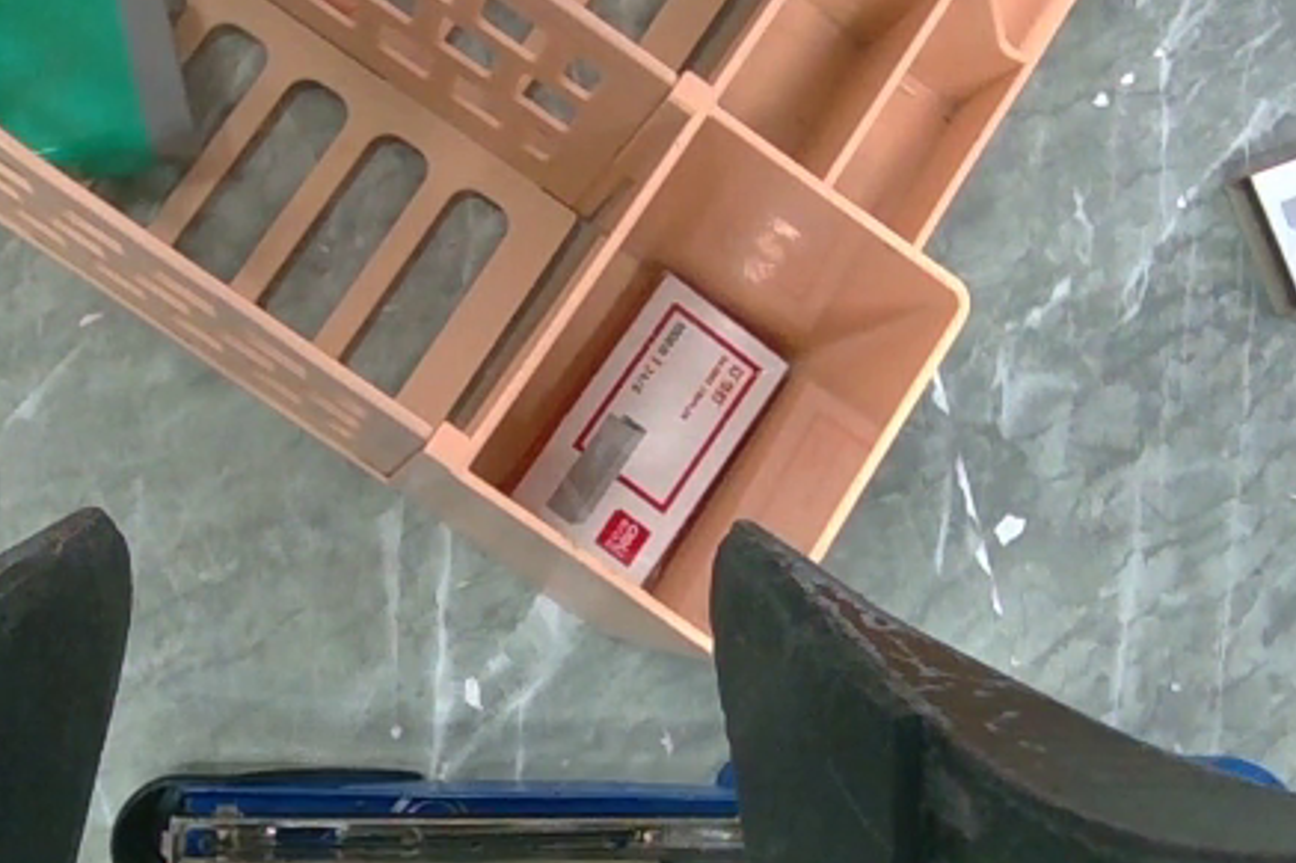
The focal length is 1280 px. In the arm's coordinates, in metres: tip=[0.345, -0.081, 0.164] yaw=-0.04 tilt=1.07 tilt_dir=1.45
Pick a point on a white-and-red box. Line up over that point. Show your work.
White-and-red box: at (677, 395)
Going straight down, the gripper lands at: (342, 572)
Error right in the image ~ 0.076 m
Error up in the image ~ 0.042 m
Image right, in the arm's axes = (cos(yaw), sin(yaw)) = (cos(-0.04), sin(-0.04)) = (0.999, -0.040)
Image up, in the arm's axes = (-sin(yaw), cos(yaw)) = (0.040, 0.999)
Move = error right * image right + error up * image up = 0.076 * (0.999, -0.040) + 0.042 * (0.040, 0.999) = (0.078, 0.039) m
New position = tip + move = (0.345, -0.081) + (0.078, 0.039) = (0.423, -0.042) m
Distance to move = sqrt(0.078**2 + 0.039**2) = 0.087 m
Lined up already (within 0.02 m)? 0.087 >= 0.02, so no
